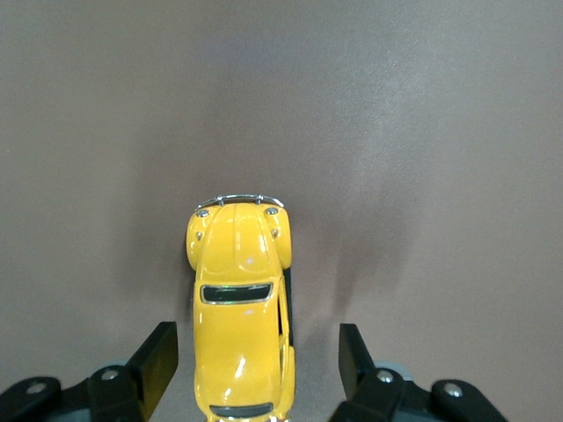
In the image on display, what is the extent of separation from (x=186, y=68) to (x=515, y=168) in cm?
17.3

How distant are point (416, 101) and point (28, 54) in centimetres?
19.3

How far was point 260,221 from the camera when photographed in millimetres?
148

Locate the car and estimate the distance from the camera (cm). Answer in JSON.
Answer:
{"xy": [239, 308], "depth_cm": 13.8}

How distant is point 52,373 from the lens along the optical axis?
0.168 meters

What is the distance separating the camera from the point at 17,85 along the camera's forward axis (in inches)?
6.52

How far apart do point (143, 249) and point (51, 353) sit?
70 millimetres

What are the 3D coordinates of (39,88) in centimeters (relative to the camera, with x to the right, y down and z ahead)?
(-12.0, -6.1, 16.6)

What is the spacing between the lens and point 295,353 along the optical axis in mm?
172

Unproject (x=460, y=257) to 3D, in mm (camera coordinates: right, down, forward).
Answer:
(90, 23, 172)

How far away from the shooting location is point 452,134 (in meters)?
0.171

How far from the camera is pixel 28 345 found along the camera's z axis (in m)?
0.168

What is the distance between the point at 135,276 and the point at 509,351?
0.195 meters

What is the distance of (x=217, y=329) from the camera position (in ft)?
0.451

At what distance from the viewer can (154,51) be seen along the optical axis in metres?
0.167
